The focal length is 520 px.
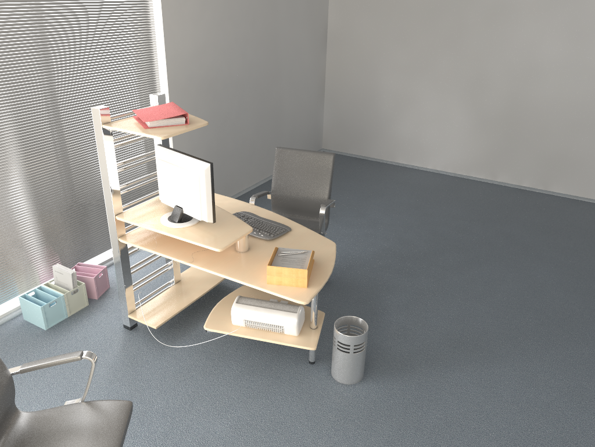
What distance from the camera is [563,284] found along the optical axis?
4330 millimetres

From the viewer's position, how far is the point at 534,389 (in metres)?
3.20

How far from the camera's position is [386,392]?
315 centimetres

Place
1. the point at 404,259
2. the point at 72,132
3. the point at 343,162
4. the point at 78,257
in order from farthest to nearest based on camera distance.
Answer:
the point at 343,162
the point at 404,259
the point at 78,257
the point at 72,132

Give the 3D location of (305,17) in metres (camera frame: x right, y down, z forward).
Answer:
(0.10, -2.53, 6.35)

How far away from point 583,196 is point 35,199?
5764 millimetres

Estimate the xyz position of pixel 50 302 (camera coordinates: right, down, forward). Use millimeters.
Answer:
(-1727, 554, 3600)

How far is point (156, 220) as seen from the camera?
10.5 feet

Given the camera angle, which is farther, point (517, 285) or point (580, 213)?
point (580, 213)

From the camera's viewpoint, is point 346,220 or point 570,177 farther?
point 570,177

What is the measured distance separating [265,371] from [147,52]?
2.85 metres

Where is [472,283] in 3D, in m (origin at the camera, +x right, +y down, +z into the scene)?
(1.46, 0.50, 4.31)

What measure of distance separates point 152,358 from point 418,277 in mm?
2265

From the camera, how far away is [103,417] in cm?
221

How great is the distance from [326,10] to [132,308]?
487cm

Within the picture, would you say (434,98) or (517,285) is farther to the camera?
(434,98)

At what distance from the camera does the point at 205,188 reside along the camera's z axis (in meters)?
2.98

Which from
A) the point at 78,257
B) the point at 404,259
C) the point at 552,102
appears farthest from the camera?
the point at 552,102

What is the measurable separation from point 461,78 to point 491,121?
640 millimetres

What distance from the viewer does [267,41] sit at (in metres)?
5.76

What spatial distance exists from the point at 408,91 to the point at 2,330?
5.25 metres

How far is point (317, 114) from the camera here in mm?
7222

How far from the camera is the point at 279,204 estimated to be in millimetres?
4198
